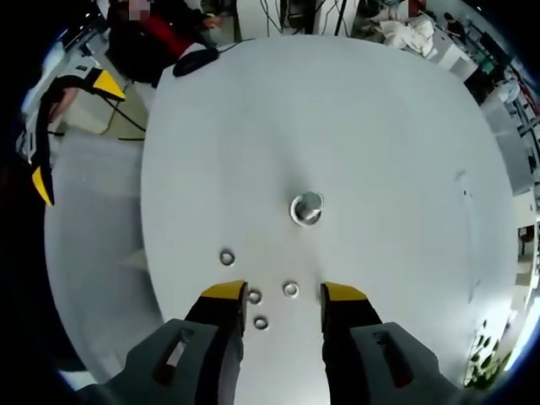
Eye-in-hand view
1. For this image, is the large upright bolt near (x=306, y=207) less than 30 centimetres away from the camera? (Y/N)
Y.
2. How far off is the spot at pixel (x=229, y=153) from whoever took this picture? No need to be exact. Say it as you would aloud.
Twenty-three centimetres.
3. I want to know how far the spot at pixel (x=322, y=264) is from the camera. No need to be exact. Say it as you would aloud.
Twenty centimetres.
4. hey which is further back, the spot at pixel (x=356, y=256) or the spot at pixel (x=357, y=297)
The spot at pixel (x=356, y=256).
5. Say how far the large upright bolt near (x=306, y=207) is from the spot at pixel (x=123, y=229). No need to be exact. Say it as you would aloud.
Twenty-eight centimetres.
6. Measure the spot at pixel (x=357, y=297) to the spot at pixel (x=322, y=264), straight line. No need to be exact. Say it as you would aloud.
Twelve centimetres.
7. Looking at this photo, what's the depth of the spot at pixel (x=123, y=229)? No need to be exact. Say it as you would aloud.
Twenty-one centimetres.
